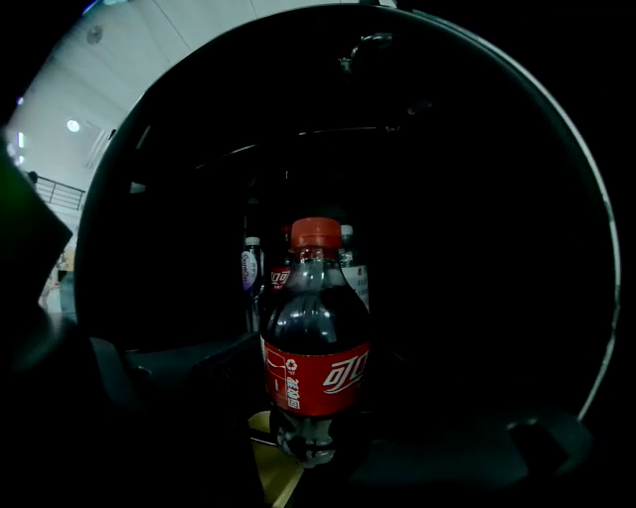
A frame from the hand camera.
For this image, is the spot at (250, 325) less than 0.14 m away from the camera? (Y/N) N
Tell me the distance between the camera and the spot at (247, 248). 0.299 m
distance camera the spot at (252, 306) 0.288 m
